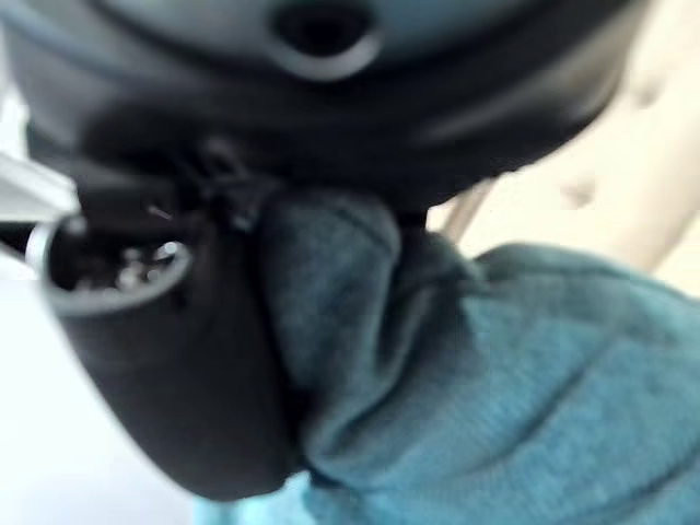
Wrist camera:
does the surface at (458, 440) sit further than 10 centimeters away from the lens No
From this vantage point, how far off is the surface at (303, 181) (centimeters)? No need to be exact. 7 centimeters
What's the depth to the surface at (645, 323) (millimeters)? 80 millimeters
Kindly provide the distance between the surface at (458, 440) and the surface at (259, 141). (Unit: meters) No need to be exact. 0.08 meters
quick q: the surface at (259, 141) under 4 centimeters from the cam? No
